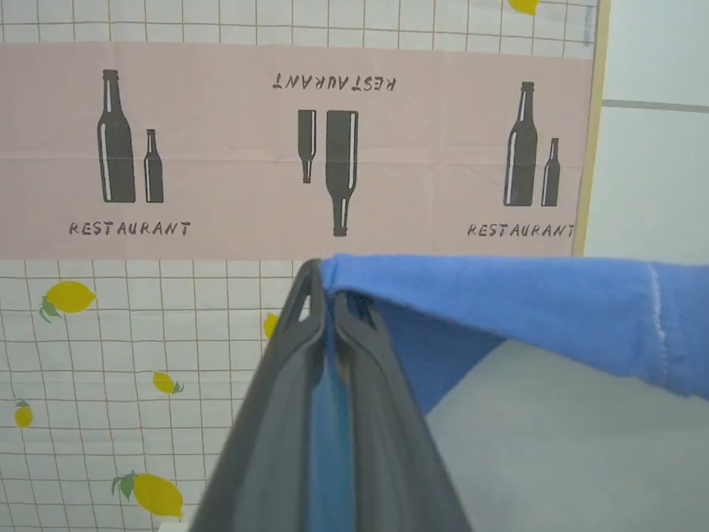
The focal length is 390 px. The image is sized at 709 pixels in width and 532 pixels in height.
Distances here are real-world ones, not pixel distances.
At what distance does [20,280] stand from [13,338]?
0.095m

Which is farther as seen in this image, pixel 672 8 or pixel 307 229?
pixel 672 8

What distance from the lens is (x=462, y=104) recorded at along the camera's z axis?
57.0 cm

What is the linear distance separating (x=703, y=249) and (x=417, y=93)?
81.3 cm

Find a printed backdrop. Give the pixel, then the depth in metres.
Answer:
(45, 155), 0.483 metres

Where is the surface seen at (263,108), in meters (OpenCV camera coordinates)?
(-0.128, -0.223, 0.522)

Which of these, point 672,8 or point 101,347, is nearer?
point 101,347

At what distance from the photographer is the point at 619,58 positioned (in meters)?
0.806

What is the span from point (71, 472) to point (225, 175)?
1.843 feet

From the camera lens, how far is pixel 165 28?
0.473 metres

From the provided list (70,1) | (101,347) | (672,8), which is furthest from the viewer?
(672,8)

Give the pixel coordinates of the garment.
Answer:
[522,310]

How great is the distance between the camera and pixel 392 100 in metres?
0.552

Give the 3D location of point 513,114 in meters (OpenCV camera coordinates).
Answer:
(0.236, -0.227, 0.587)

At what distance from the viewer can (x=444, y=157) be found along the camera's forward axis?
1.914ft

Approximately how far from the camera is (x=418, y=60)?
544 millimetres

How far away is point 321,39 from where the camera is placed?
0.514 meters

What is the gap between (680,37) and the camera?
32.66 inches

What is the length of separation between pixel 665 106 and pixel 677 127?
0.169 feet
